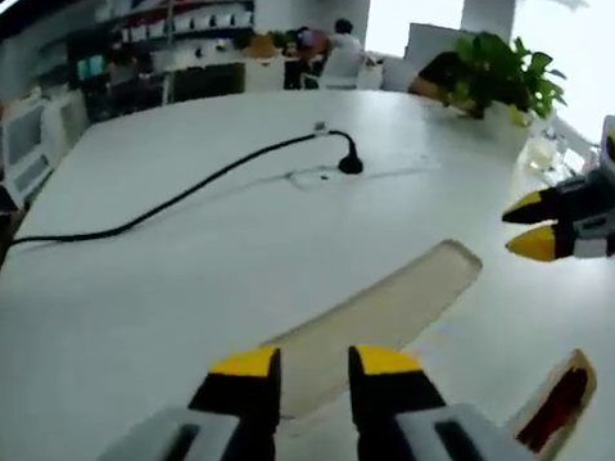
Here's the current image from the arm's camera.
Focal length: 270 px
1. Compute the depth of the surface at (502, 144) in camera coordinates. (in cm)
61.6 cm
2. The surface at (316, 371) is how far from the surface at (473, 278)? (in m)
0.179 m
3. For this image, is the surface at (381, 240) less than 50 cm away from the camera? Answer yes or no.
yes
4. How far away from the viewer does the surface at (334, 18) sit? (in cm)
376.5 cm
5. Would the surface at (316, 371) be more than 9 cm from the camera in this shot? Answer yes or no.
yes
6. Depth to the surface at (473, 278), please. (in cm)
22.7 cm
